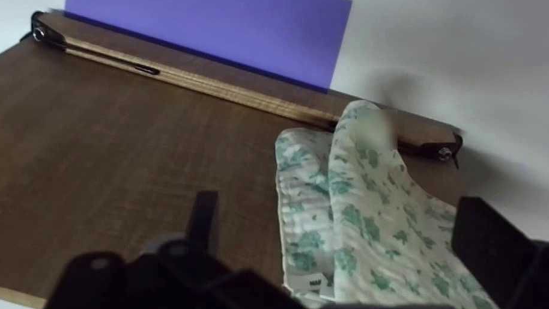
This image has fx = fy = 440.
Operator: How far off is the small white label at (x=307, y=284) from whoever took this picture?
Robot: It's about 9.4 inches away.
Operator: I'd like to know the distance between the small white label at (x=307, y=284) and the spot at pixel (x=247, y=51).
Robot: Estimated: 9.8 inches.
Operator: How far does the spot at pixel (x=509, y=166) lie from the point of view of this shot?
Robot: Approximately 17.5 inches.
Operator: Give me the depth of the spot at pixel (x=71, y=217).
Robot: It's about 9.3 inches away.
